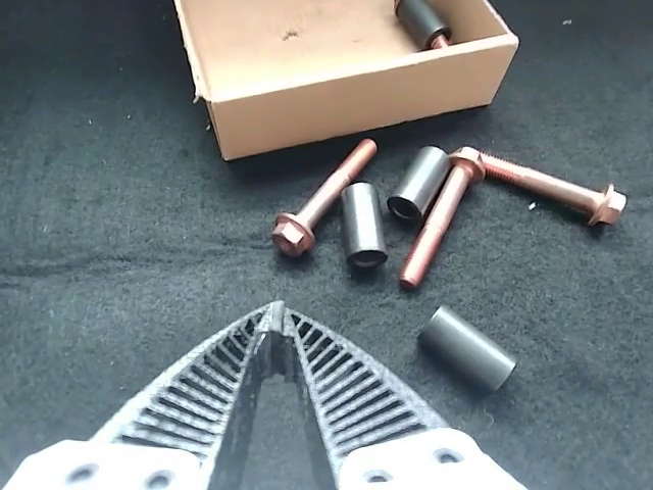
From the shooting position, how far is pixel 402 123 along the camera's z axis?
23.7 cm

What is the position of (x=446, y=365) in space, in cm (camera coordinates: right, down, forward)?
(4.9, 4.9, 17.6)

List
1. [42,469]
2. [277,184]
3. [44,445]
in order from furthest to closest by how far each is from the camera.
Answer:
[277,184] → [44,445] → [42,469]

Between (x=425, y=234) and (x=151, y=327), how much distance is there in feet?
0.376

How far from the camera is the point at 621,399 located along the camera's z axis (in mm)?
178

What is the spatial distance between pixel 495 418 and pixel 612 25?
0.262 metres

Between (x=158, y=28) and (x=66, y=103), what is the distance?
7.0 cm

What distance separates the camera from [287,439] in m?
0.159

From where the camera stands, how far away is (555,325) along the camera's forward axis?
0.620ft

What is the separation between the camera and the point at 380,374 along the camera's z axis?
9.7 centimetres

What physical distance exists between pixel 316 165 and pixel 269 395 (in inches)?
4.18

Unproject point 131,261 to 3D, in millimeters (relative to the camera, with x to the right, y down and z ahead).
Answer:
(-74, 10, 184)

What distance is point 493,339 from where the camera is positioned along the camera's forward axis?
0.603 ft

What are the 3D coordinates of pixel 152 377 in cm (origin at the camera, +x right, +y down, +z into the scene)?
(-5.7, 4.8, 16.1)

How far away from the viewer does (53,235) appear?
191 millimetres

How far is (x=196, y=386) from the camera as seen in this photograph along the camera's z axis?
0.095 m

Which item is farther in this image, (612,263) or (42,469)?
(612,263)

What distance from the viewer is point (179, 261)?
7.26 inches

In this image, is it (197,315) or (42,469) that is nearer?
(42,469)

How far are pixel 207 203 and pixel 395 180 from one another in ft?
0.285

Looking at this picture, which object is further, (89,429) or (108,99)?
(108,99)

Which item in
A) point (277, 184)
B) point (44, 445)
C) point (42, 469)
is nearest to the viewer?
point (42, 469)

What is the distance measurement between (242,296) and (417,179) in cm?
9.0
